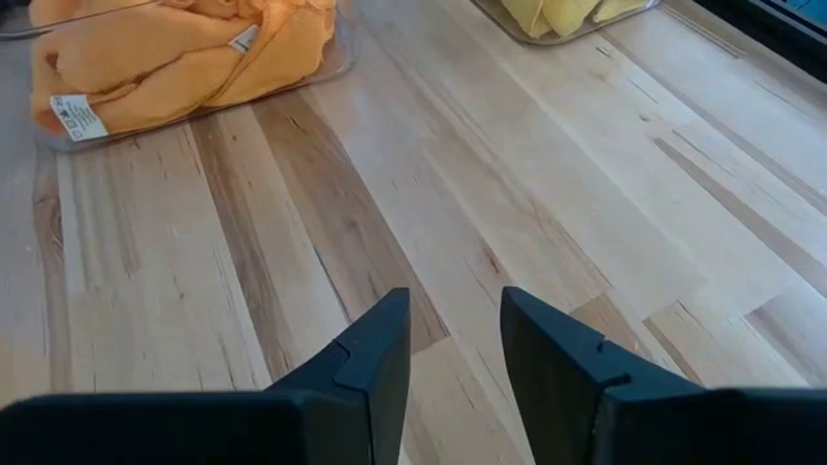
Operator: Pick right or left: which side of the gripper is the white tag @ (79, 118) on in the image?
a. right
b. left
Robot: b
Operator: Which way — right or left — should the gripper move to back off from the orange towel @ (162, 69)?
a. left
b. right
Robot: b
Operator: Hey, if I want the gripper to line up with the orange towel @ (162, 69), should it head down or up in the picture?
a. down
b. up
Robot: b
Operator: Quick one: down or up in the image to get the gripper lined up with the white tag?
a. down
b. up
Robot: b
